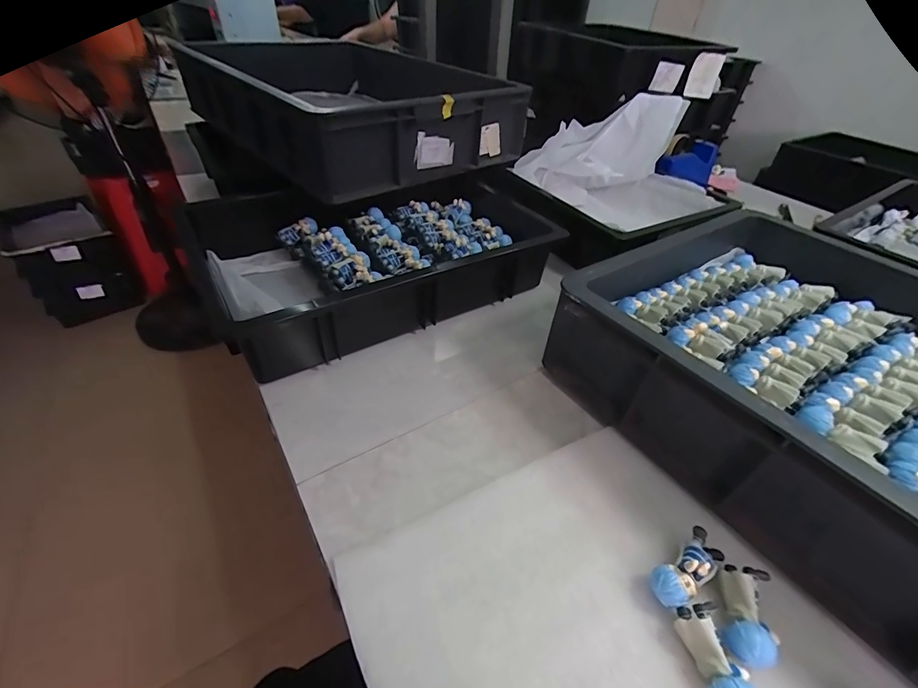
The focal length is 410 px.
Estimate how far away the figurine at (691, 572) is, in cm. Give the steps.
Opposite edges: (707, 532), (651, 591)
Real size: about 6.0 cm
Size in pixels = sqrt((707 - 651)^2 + (591 - 532)^2) = 81 px
Depth = focal length * real size / size in pixels = 410 * 6.0 / 81 = 30.4 cm
